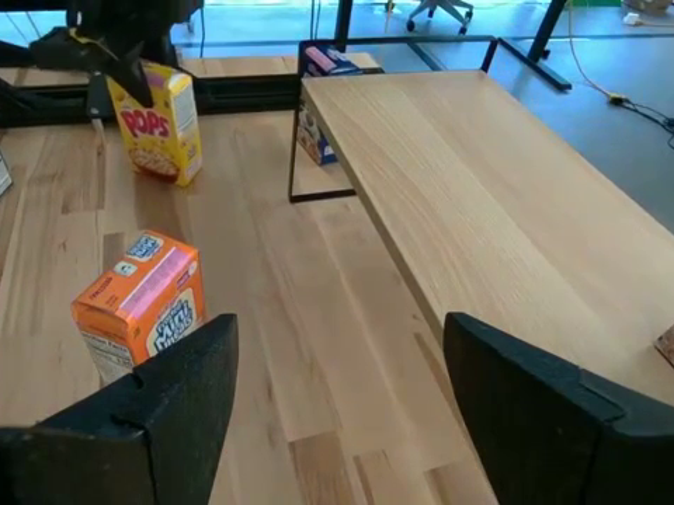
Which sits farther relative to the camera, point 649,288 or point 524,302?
point 649,288

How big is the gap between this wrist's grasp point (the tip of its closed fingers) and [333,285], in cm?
33.8

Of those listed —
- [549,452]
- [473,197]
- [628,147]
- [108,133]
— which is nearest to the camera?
[549,452]

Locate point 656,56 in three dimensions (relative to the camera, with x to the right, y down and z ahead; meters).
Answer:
(2.348, -1.448, 3.518)

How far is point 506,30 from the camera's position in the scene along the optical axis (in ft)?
11.35

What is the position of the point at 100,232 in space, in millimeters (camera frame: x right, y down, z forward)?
(-245, -21, 451)

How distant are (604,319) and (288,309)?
0.25 metres

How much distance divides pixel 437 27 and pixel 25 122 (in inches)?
133.97

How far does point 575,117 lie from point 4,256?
295.4 cm

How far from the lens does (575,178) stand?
0.36 m

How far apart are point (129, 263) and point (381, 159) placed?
0.633 feet

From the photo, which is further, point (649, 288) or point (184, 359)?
point (649, 288)

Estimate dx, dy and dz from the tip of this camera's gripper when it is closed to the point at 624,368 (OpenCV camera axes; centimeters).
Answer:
(14.3, 4.1, 13.2)

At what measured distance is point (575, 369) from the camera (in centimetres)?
7.8

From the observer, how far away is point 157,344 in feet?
0.93

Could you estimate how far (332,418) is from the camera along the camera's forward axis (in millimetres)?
353

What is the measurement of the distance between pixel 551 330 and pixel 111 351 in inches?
9.85

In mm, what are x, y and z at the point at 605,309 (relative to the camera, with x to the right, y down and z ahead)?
(152, 32, 269)

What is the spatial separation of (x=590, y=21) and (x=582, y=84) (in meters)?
1.38

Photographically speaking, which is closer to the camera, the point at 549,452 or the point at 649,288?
the point at 549,452

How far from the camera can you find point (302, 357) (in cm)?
38.7

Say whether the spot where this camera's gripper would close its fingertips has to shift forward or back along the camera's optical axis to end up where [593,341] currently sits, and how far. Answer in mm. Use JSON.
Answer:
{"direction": "forward", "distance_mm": 142}

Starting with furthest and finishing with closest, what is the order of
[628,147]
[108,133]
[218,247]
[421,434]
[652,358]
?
[628,147] > [108,133] > [218,247] > [421,434] > [652,358]

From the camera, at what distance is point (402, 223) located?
0.30m

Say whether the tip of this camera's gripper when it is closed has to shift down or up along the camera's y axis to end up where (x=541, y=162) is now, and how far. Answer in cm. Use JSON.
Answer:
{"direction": "up", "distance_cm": 9.0}

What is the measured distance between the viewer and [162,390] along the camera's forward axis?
0.217ft

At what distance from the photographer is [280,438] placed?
1.102 feet
